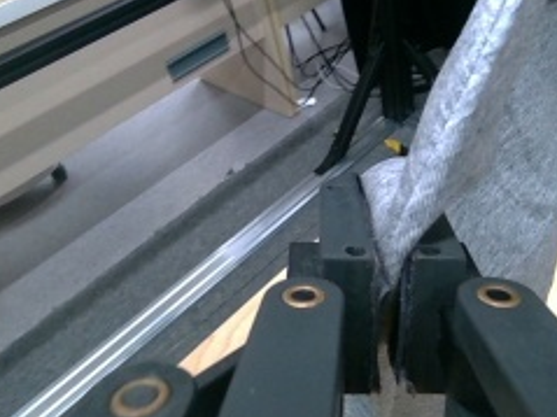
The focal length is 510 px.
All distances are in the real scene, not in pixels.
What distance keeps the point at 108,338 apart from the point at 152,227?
368 millimetres

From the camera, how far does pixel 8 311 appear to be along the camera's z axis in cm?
144.3

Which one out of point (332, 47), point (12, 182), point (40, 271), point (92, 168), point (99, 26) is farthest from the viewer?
point (332, 47)

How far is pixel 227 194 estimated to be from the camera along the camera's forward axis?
1.568 meters

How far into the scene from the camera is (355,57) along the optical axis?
5.026 feet

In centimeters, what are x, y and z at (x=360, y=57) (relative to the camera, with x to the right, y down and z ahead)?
(25.6, -47.4, 154.2)

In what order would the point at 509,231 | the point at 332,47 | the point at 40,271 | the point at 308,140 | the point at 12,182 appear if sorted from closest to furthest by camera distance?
the point at 509,231
the point at 12,182
the point at 40,271
the point at 308,140
the point at 332,47

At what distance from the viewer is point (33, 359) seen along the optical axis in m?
1.305

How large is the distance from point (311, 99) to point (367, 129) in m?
0.285

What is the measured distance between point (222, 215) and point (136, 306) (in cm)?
35.0

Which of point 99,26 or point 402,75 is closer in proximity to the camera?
point 99,26

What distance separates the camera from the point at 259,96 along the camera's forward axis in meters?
1.860

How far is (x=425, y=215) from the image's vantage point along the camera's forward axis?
0.089 metres

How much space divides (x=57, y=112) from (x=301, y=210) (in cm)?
68.4

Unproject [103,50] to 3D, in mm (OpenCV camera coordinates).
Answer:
(-434, -397, 1275)

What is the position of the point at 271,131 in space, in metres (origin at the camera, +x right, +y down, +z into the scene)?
(-0.022, -0.270, 1.762)

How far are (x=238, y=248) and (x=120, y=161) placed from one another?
0.680 metres

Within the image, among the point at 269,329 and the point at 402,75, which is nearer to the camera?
the point at 269,329

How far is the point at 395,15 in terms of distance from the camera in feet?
4.522

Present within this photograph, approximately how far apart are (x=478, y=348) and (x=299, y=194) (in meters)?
1.435

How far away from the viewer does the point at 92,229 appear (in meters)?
1.604

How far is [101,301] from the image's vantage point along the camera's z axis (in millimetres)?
1382
